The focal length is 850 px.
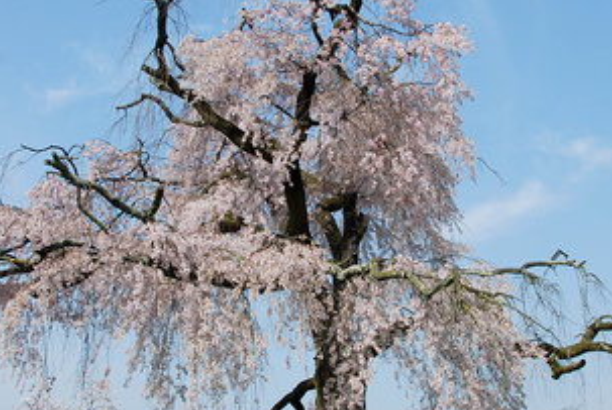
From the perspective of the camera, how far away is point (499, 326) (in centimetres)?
1187

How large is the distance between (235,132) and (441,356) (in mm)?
4971

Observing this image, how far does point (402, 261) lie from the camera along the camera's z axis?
1230 cm

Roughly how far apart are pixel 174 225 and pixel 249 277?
1.66m

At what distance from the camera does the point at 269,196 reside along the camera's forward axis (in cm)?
1494

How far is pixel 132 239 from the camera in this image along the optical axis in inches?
483

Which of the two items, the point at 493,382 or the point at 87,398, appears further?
the point at 87,398

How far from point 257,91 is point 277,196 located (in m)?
1.82

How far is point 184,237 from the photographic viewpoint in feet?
40.4

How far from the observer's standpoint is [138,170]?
1516 centimetres

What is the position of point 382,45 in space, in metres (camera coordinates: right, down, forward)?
(1.24, -2.57, 13.66)

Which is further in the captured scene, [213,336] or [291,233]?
[291,233]

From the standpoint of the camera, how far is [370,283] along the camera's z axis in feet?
40.6

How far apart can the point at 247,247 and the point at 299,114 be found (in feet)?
8.58

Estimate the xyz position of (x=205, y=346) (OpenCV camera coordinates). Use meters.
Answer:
(-1.42, 1.99, 11.98)

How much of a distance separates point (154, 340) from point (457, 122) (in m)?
6.04

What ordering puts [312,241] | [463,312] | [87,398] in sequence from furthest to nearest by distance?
[87,398], [312,241], [463,312]

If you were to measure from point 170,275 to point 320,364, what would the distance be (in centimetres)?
289

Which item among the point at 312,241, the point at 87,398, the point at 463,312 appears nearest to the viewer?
the point at 463,312

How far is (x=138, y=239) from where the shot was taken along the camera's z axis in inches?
490

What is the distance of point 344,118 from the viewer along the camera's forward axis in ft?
45.9

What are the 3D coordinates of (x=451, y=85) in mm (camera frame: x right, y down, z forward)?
(2356, -1931, 13709)
